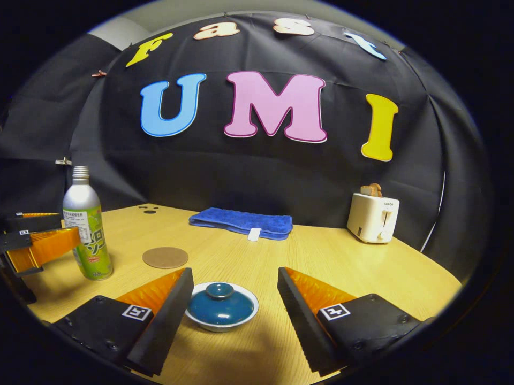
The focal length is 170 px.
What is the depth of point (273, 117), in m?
0.55
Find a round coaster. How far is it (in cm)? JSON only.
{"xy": [161, 257], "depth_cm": 32.2}
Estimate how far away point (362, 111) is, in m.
0.44
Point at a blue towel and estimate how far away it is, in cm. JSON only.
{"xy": [235, 221], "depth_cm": 61.5}
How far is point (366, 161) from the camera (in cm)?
51.4
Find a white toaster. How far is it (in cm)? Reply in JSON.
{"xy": [373, 212], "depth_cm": 40.8}
